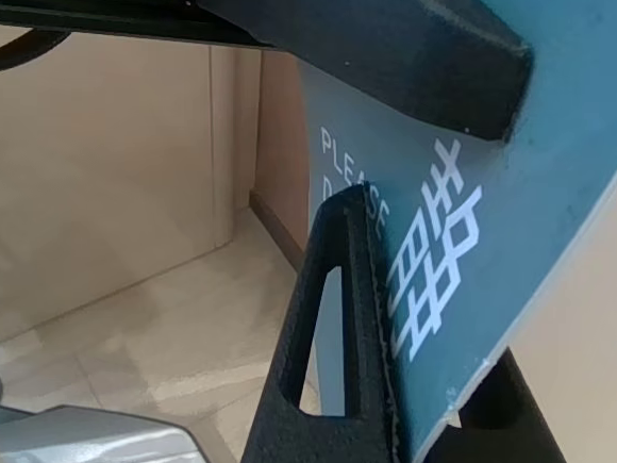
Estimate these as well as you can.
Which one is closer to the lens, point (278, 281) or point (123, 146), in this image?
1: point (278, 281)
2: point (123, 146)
2
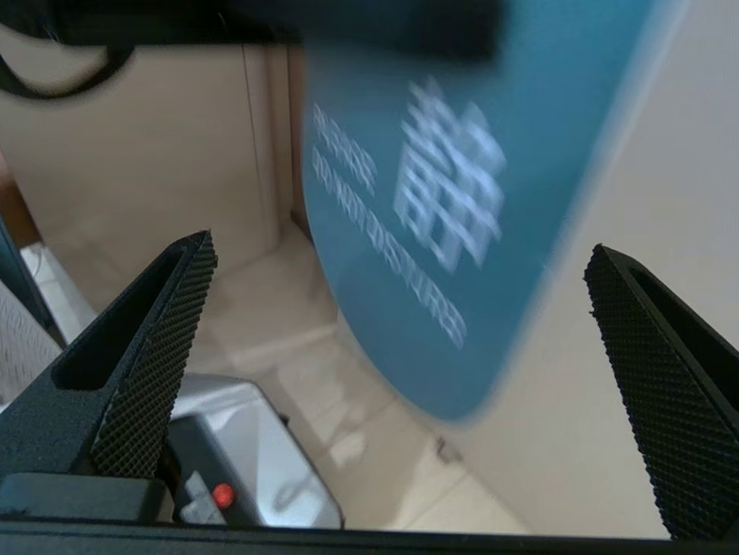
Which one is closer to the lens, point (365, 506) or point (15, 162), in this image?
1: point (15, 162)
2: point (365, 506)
1
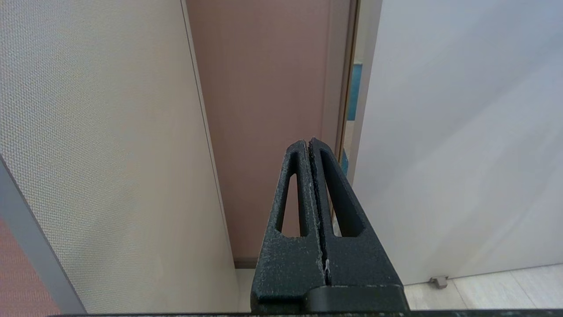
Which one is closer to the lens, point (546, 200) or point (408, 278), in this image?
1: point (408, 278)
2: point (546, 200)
2
